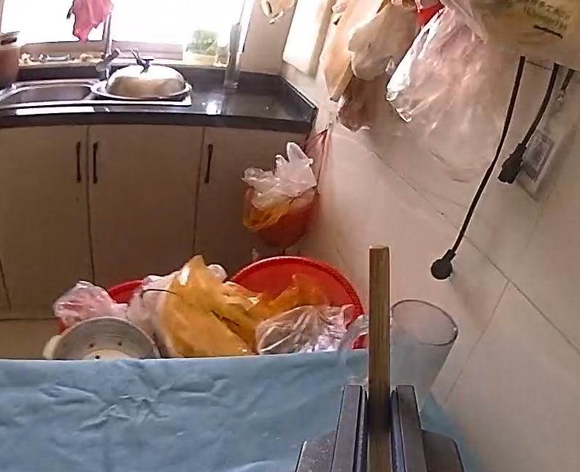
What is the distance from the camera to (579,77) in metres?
0.452

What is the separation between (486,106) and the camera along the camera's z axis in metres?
0.582

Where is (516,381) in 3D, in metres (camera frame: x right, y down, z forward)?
(0.318, 0.206, 0.546)

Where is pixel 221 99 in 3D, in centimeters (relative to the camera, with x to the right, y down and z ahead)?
(-25.0, -47.2, 147.8)

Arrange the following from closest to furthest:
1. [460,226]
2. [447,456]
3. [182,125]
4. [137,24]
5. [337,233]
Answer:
[447,456] → [460,226] → [337,233] → [182,125] → [137,24]

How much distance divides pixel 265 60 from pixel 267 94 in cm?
20.4

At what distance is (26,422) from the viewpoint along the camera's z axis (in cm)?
41.3

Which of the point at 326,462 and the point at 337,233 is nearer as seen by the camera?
the point at 326,462

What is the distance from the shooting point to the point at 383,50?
0.808 meters

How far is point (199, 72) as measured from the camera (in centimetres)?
171.5

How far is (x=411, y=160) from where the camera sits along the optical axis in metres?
0.840

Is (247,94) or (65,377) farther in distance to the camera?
(247,94)

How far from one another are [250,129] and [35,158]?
70.0 cm

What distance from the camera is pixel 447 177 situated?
28.73 inches

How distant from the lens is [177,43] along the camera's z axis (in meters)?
1.708

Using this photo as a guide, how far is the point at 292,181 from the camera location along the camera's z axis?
121.8 centimetres

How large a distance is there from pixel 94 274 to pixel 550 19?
4.924 ft

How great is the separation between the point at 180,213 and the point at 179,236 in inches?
3.36

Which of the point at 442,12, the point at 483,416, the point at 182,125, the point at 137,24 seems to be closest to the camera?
the point at 442,12

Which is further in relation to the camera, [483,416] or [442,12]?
[483,416]

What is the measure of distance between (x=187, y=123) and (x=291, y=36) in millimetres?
568

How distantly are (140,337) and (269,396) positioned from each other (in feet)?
1.363

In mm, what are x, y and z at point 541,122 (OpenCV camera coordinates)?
(328, -163, 512)
